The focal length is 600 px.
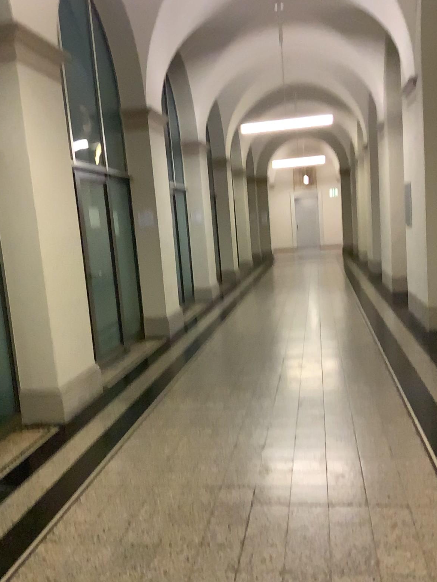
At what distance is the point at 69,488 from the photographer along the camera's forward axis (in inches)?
137

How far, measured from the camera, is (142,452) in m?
3.96

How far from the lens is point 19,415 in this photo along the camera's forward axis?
477cm

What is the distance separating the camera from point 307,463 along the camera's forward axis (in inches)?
141

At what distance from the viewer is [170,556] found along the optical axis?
2690mm

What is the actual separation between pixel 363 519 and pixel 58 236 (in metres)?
3.31

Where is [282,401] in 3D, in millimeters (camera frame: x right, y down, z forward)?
(512, 889, 4745)

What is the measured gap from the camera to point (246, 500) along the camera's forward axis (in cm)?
318

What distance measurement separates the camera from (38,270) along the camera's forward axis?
4709mm

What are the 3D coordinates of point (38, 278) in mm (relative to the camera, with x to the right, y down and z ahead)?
(-1422, -96, 4712)

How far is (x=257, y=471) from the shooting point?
11.5 feet

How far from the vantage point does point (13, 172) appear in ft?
15.1

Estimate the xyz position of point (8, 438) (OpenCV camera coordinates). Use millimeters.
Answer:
(-1571, 1101, 4412)

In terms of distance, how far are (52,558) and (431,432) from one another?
2.46 m
